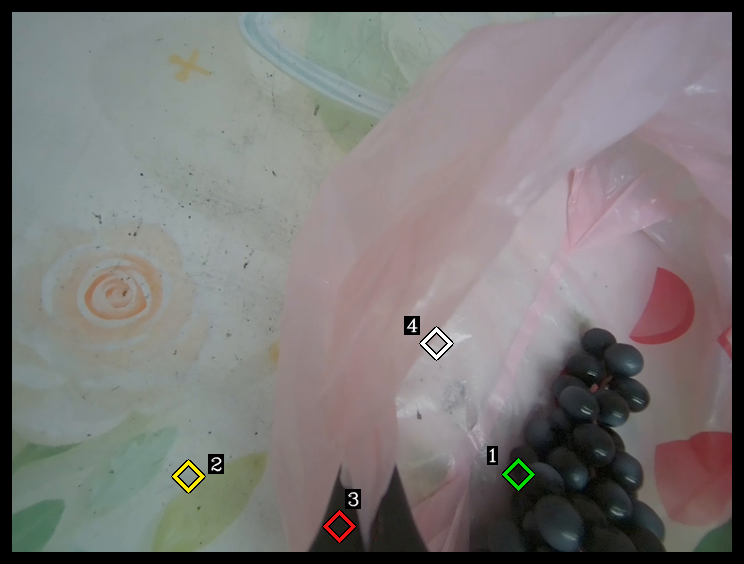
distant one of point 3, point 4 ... point 4
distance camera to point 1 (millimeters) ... 168
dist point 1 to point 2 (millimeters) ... 167
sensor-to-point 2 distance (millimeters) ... 141
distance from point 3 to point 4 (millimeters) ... 126
